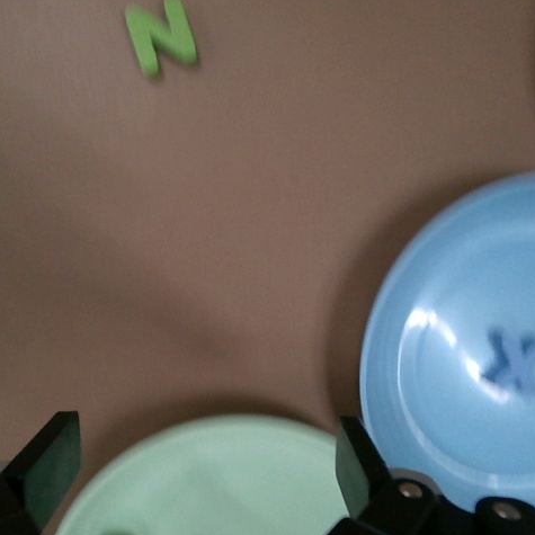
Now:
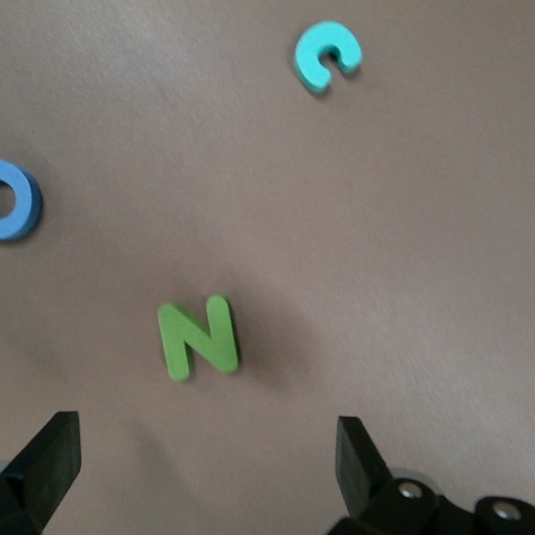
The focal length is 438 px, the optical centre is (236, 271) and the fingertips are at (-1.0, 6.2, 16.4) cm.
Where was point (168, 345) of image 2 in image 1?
[136, 37]
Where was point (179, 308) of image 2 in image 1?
[142, 5]
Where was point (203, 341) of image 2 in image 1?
[165, 35]
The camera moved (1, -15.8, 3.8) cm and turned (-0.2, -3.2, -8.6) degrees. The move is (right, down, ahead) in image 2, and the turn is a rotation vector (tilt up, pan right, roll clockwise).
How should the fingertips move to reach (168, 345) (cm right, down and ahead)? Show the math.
Match in image 1: (136, 37)
Lens distortion: small
Without the rotation = (136, 37) rotated by (0.2, 3.2, 8.6) degrees = (197, 27)
Parallax in y = 27 - 345 = -318 px
Pixels from centre = 27 - 271 = -244 px
Depth = (focal length · move down - pixels from centre · move ahead) / parallax = (438 · (-15.8) - (-244) · 3.8) / (-318) = (-6920.4 - (-927.2)) / (-318) = -5993.2 / (-318) = 18.8 cm
Right of the camera = (x - centre x) · depth / focal length = (168 - 236) · 18.8 / 438 = -2.9 cm
Down from the camera = (y - centre y) · depth / focal length = (345 - 271) · 18.8 / 438 = 3.2 cm
Offset = (right, down, depth) - fingertips = (-2.9, 3.2, 18.8) - (-1.0, 6.2, 16.4) = (-1.9, -3.0, 2.4) cm
Between the fingers? no
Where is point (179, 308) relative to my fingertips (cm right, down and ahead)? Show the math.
Match in image 1: (142, 5)
Lens distortion: small
Without the rotation = (142, 5) rotated by (0.2, 3.2, 8.6) degrees = (208, -4)
Parallax in y = -4 - 308 = -312 px
Pixels from centre = -4 - 271 = -275 px
Depth = (focal length · move down - pixels from centre · move ahead) / parallax = (438 · (-15.8) - (-275) · 3.8) / (-312) = (-6920.4 - (-1045)) / (-312) = -5875.4 / (-312) = 18.8 cm
Right of the camera = (x - centre x) · depth / focal length = (179 - 236) · 18.8 / 438 = -2.4 cm
Down from the camera = (y - centre y) · depth / focal length = (308 - 271) · 18.8 / 438 = 1.6 cm
Offset = (right, down, depth) - fingertips = (-2.4, 1.6, 18.8) - (-1.0, 6.2, 16.4) = (-1.4, -4.6, 2.4) cm
Between the fingers? no
